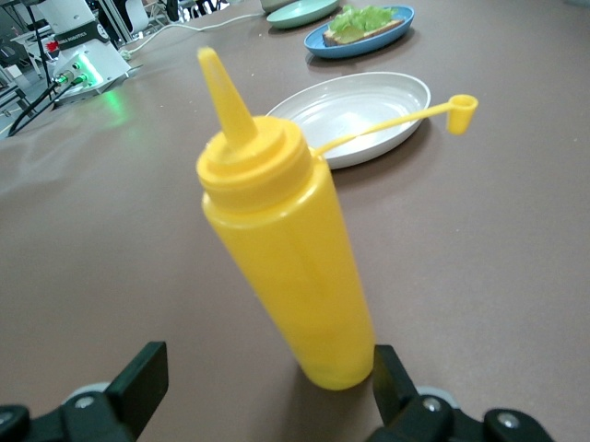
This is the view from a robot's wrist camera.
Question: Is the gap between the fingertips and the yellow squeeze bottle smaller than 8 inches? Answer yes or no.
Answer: yes

